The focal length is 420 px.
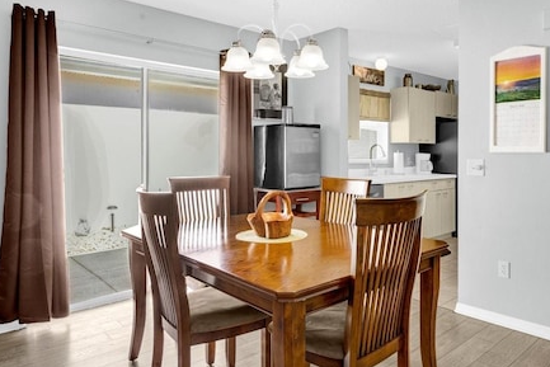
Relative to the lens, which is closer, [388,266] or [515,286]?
[388,266]

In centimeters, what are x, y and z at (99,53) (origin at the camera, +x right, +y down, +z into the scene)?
(-138, -104, 344)

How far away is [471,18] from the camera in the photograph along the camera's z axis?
9.54 feet

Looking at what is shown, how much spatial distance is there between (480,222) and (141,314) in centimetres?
235

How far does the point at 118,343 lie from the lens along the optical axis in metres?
2.88

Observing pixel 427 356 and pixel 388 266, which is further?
pixel 427 356

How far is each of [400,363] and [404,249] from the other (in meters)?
0.51

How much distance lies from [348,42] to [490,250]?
8.63ft

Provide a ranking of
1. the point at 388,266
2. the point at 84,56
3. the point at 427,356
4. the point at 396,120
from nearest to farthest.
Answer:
the point at 388,266
the point at 427,356
the point at 84,56
the point at 396,120

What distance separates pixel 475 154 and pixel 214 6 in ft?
8.06

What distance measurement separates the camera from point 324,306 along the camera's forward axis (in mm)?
1552

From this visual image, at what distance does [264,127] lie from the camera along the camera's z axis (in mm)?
4176

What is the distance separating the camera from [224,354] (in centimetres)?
270

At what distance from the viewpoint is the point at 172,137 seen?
157 inches

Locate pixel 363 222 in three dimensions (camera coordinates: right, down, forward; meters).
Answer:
(0.32, 0.14, 1.49)

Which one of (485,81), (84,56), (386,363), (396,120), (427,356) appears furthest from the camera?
(396,120)

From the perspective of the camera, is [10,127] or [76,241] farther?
[76,241]

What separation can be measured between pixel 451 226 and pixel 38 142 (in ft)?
16.2

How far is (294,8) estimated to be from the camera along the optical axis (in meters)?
3.53

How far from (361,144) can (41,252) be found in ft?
13.1

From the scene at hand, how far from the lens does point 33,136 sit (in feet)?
10.1

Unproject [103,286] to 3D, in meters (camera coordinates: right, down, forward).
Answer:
(-1.40, 0.84, 3.72)

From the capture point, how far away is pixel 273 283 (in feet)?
4.95
